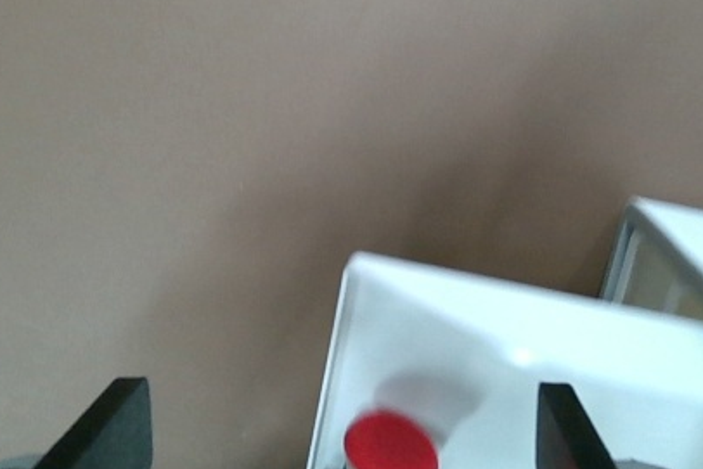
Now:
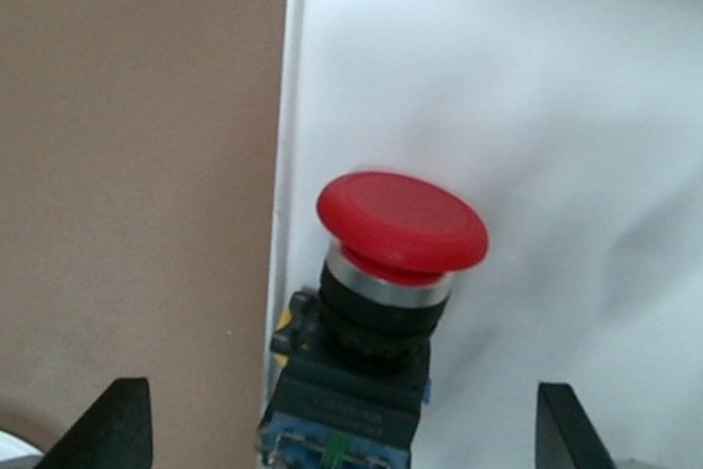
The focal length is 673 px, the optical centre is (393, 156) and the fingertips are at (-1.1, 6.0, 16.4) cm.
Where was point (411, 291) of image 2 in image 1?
out of view
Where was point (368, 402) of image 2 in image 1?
out of view
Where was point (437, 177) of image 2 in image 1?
[419, 418]
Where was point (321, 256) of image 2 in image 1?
[345, 464]
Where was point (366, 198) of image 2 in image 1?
[371, 439]
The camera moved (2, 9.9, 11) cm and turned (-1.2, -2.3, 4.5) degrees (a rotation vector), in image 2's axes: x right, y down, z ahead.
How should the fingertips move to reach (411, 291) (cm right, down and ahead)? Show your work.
In image 1: out of view, so can't triangulate
Depth by eye: about 14.8 cm
Right of the camera = (x - centre x) * depth / focal length = (411 - 393) * 14.8 / 673 = 0.4 cm
Down from the camera = (y - centre y) * depth / focal length = (291 - 156) * 14.8 / 673 = 3.0 cm
From the fingertips = (right, down, depth) - fingertips = (0.4, 3.0, 14.8) - (-1.1, 6.0, 16.4) = (1.5, -3.0, -1.6) cm
Between the fingers? no
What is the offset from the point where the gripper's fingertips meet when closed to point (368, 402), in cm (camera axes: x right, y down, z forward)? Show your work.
In image 1: out of view, so can't triangulate
Depth by eye: about 15.6 cm
Right of the camera = (x - centre x) * depth / focal length = (368 - 393) * 15.6 / 673 = -0.6 cm
Down from the camera = (y - centre y) * depth / focal length = (402 - 156) * 15.6 / 673 = 5.7 cm
From the fingertips = (right, down, depth) - fingertips = (-0.6, 5.7, 15.6) - (-1.1, 6.0, 16.4) = (0.5, -0.3, -0.8) cm
Between the fingers? yes
